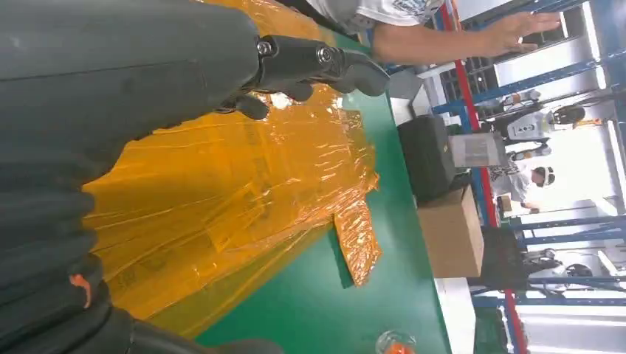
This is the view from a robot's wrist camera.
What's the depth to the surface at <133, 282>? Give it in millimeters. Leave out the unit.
225

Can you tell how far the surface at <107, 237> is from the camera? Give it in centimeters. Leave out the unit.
21.4

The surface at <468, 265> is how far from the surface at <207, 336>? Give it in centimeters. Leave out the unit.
80.5

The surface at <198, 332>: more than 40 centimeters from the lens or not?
no

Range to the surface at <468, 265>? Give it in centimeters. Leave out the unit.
87.9

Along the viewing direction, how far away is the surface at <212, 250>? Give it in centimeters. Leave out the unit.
28.8

